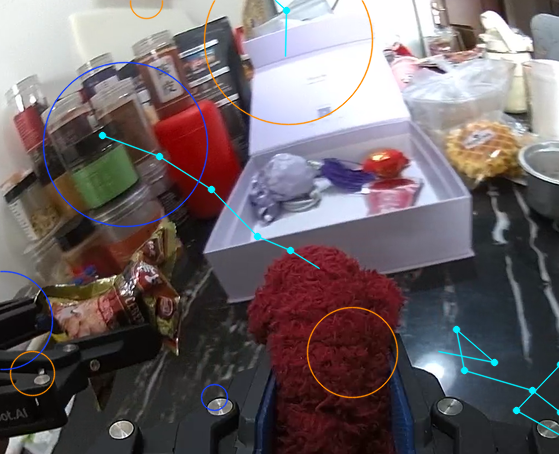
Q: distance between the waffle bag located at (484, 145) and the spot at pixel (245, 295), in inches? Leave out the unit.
11.6
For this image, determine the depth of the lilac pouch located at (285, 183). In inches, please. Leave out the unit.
15.4
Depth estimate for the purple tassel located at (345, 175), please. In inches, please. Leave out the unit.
15.9
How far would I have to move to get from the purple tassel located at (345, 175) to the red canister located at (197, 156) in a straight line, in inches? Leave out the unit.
7.5
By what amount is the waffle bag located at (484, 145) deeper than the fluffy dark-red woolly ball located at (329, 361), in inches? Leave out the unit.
8.9
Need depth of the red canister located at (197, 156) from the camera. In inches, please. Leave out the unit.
16.8
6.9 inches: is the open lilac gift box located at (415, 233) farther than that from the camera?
Yes.
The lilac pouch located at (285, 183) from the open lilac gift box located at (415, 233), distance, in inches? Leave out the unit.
7.3
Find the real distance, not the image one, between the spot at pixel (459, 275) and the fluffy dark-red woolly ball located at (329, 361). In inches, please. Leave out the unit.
7.9
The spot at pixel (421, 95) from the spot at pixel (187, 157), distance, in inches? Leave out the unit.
12.2
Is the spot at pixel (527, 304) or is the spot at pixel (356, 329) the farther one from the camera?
spot at pixel (527, 304)
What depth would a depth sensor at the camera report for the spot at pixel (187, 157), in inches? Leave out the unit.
16.7
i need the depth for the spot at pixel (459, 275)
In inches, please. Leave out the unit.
9.3
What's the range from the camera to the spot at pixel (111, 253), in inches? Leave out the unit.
14.1
